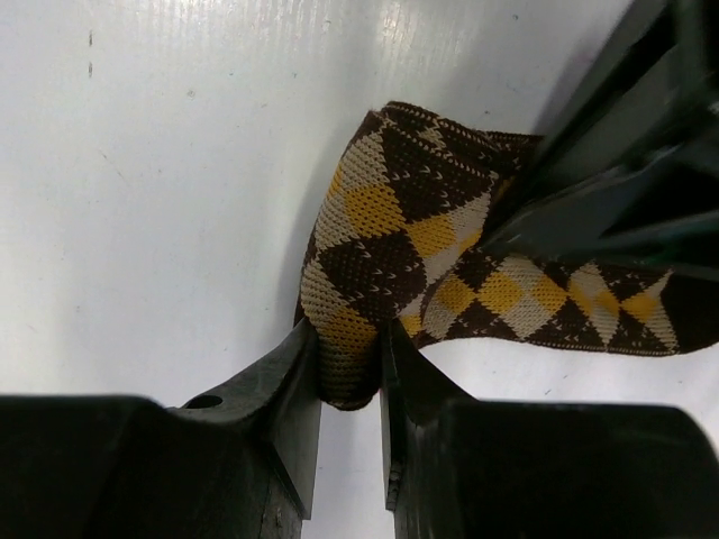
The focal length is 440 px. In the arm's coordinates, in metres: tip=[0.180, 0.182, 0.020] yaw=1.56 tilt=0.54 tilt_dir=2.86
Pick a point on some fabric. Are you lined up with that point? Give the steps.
Fabric: pixel (420, 179)
Spot straight below the gripper: (352, 322)
Gap right in the picture ≈ 0.017 m
Gap up in the picture ≈ 0.050 m
Picture right, in the arm's axes = (cos(yaw), sin(yaw)) = (cos(1.56), sin(1.56)) = (0.011, 1.000)
Picture up, in the arm's axes = (-sin(yaw), cos(yaw)) = (-1.000, 0.011)
Move = gap right × picture right + gap up × picture up = 0.017 × (0.011, 1.000) + 0.050 × (-1.000, 0.011) = (-0.050, 0.018) m
Target = tip + move = (0.180, 0.182) + (-0.050, 0.018) = (0.130, 0.200) m
Length of the move = √((-0.050)² + 0.018²) = 0.053 m
Lined up (within 0.02 m)? 0.053 ≥ 0.02, so no
